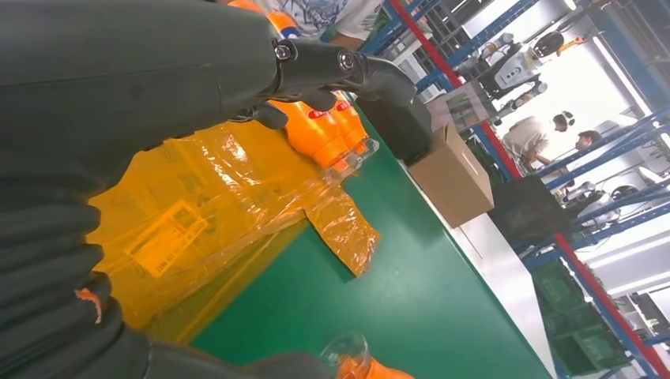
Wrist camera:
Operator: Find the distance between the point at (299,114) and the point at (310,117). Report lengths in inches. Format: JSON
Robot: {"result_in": 0.6}
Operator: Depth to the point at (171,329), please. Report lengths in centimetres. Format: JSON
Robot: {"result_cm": 25.2}
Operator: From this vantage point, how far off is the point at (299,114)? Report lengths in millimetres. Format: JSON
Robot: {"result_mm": 483}
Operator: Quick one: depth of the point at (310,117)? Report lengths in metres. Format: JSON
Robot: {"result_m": 0.484}
